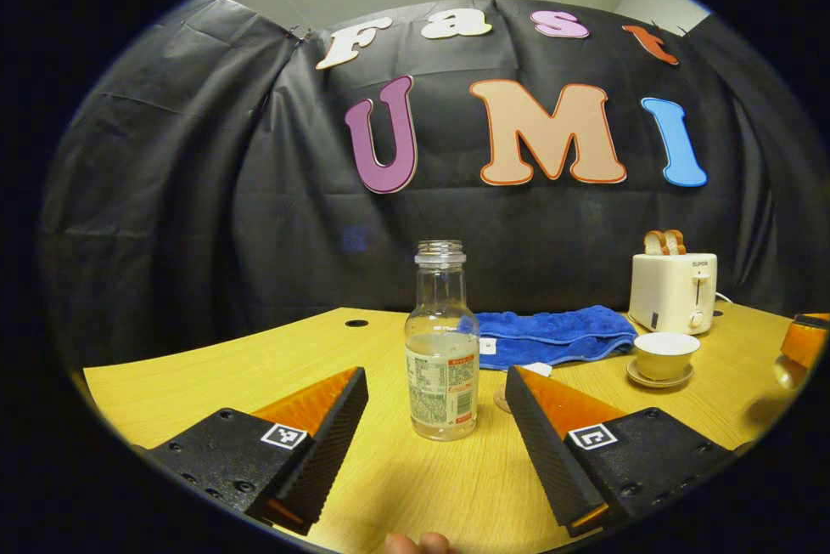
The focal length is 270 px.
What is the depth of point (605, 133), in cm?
51.2
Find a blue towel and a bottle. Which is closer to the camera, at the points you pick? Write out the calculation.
Blue towel: at (553, 335), depth ≈ 39.5 cm
Bottle: at (441, 346), depth ≈ 18.9 cm
Compare the depths: 18.9 < 39.5
Closer: bottle
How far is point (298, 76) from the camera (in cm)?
73.2
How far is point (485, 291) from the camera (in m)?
0.63
